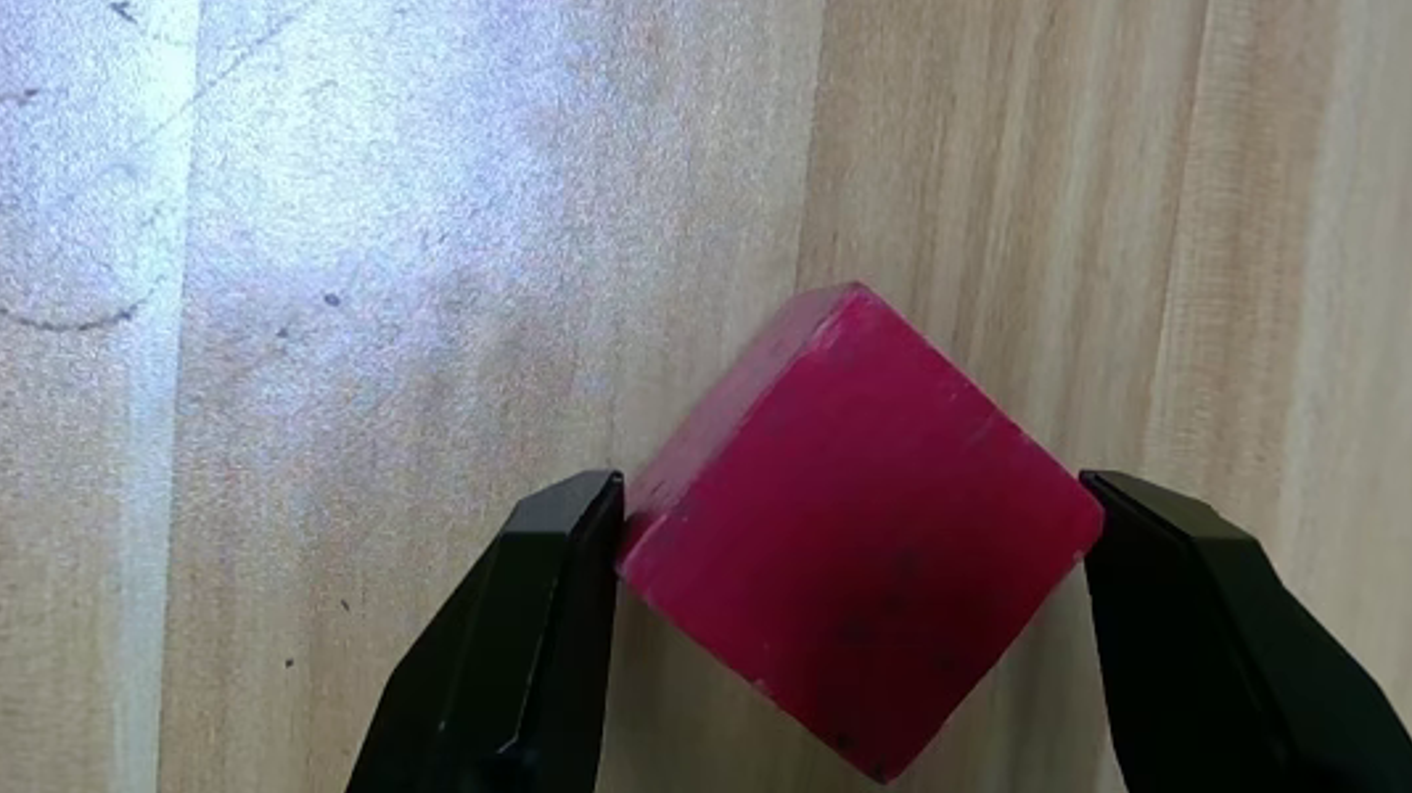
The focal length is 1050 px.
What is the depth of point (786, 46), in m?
0.143
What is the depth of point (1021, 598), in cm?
11.2
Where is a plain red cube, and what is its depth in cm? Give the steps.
Pixel: (865, 535)
Endpoints: (733, 668), (971, 382)
Size in pixels = √((971 - 733)² + (668 - 382)²) = 372 px
Real size ≈ 4.0 cm
Depth = focal length · real size / size in pixels = 1050 · 4.0 / 372 = 11.3 cm
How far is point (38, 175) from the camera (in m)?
0.128
